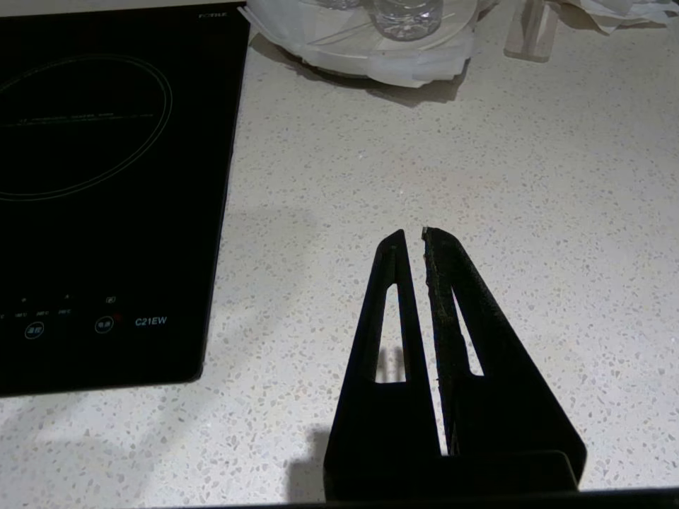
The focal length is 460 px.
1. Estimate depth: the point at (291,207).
Around 36 centimetres.
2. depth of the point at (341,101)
About 41 centimetres from the camera.
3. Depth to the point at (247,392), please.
The camera is 28 centimetres from the point at (247,392).
